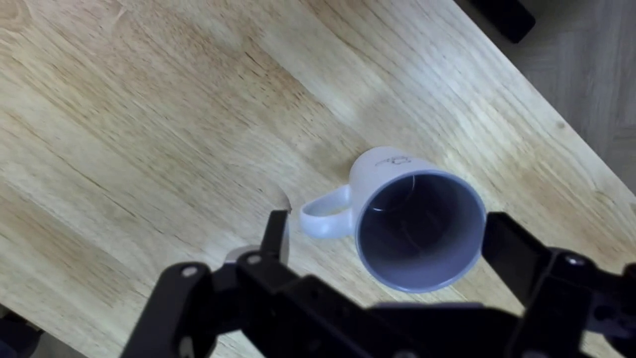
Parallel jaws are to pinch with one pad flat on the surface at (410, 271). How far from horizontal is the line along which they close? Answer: 4°
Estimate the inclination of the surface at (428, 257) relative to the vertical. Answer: 1°
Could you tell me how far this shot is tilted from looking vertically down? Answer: 15°
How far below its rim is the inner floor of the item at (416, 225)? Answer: 118 millimeters
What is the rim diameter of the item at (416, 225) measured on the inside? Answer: 76 millimeters
